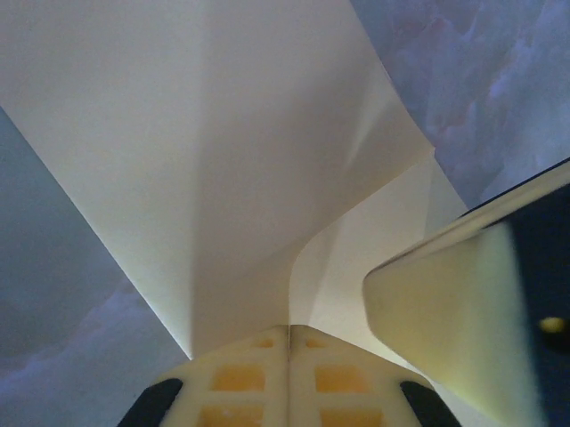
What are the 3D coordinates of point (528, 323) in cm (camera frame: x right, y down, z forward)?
(3.8, 1.7, 5.4)

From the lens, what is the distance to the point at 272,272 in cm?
9.6

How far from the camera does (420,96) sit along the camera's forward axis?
121 mm

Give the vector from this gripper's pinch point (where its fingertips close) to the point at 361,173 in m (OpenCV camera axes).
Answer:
(0.023, -0.042, 0.015)

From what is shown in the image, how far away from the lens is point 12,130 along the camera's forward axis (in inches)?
2.94

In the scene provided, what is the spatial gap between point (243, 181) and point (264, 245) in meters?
0.02

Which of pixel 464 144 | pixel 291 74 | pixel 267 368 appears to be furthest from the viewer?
pixel 464 144

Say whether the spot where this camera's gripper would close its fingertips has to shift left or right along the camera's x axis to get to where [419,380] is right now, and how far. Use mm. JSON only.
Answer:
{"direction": "right", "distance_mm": 24}

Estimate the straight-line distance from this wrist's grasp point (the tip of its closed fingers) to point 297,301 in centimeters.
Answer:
0.7

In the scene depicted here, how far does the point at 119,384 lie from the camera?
8.0 cm

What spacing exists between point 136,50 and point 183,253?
51mm

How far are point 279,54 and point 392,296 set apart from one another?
7.3 centimetres

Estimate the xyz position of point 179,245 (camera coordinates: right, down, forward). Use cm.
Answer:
(-2.6, 0.8, 8.7)

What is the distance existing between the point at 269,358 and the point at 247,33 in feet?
0.28

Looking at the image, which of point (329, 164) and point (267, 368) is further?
point (329, 164)

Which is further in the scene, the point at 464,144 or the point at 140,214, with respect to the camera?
the point at 464,144

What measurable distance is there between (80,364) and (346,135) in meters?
0.09

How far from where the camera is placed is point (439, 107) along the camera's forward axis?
125 millimetres

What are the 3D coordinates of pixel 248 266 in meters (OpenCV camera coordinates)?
(-0.010, 0.014, 0.094)

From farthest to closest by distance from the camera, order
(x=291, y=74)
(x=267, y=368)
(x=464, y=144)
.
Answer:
(x=464, y=144)
(x=291, y=74)
(x=267, y=368)

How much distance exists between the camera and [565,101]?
0.16 meters

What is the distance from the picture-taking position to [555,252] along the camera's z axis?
53mm

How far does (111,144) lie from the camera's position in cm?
8.2

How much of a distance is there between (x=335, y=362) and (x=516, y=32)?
0.15 metres

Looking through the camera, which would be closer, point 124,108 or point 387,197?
point 124,108

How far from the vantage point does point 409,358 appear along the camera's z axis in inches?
3.00

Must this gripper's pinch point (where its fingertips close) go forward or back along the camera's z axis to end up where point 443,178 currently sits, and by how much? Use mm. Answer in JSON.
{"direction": "forward", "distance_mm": 29}
